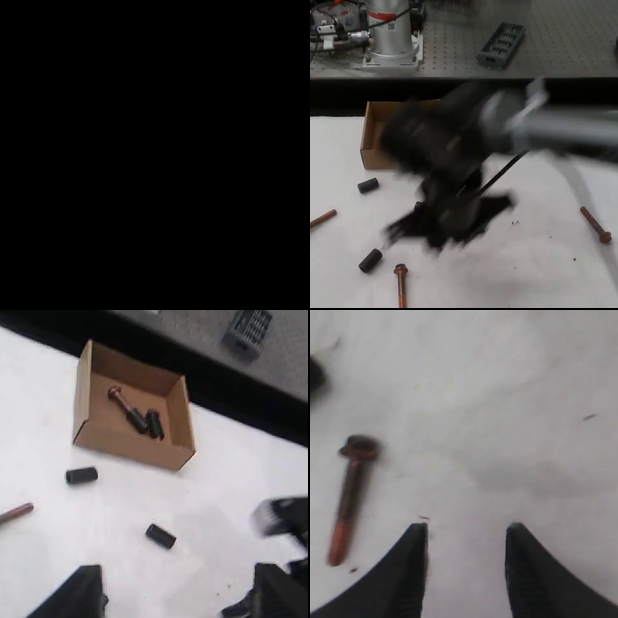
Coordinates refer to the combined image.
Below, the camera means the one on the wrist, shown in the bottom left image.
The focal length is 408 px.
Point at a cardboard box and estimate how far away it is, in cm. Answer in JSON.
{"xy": [123, 439], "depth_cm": 49.0}
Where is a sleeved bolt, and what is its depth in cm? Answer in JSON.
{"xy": [129, 410], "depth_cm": 55.8}
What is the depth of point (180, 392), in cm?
59.6
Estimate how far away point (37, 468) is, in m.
0.45
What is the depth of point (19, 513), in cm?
40.8
